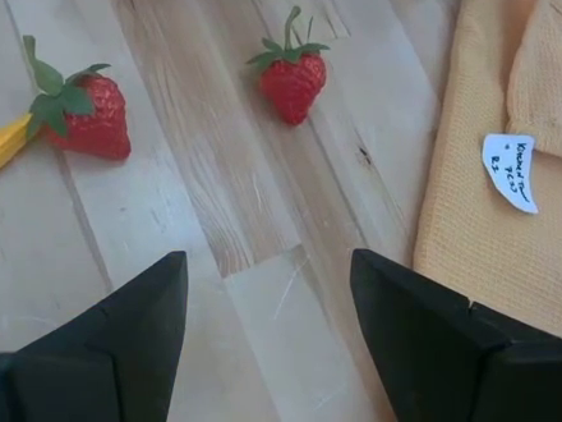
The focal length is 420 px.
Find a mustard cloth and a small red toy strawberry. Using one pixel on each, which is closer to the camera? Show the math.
Mustard cloth: at (543, 76), depth ≈ 27.2 cm
Small red toy strawberry: at (290, 65), depth ≈ 19.0 cm
Depths: 19.0 < 27.2
Closer to the camera: small red toy strawberry
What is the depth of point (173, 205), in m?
0.182
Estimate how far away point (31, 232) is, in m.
0.160
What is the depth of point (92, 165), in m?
0.175
